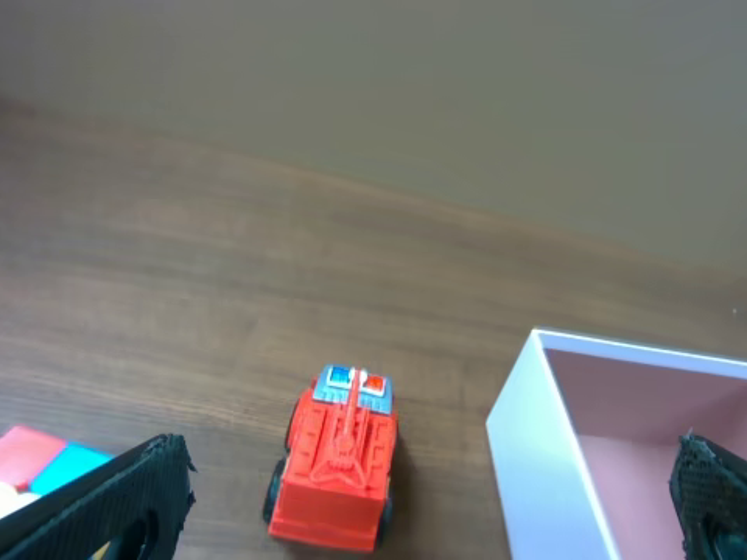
(1) Seen from my wrist camera, is the small colour cube seen at 78,459 above or below my line, and how far?
Solution: Moving 9.0 centimetres down aligns it.
(2) Tell me the sideways distance I'd have to cover to line up with the small colour cube seen at 78,459.
Solution: About 15.0 centimetres left.
(3) How far does the hand need to go straight ahead to be even with the small colour cube seen at 78,459?
Solution: 8.7 centimetres from the fingertips.
(4) I want to touch the red toy truck seen at 327,507. How should I move, in my own frame?
Solution: The move is 4.5 centimetres left, 11.1 centimetres down and 8.1 centimetres forward.
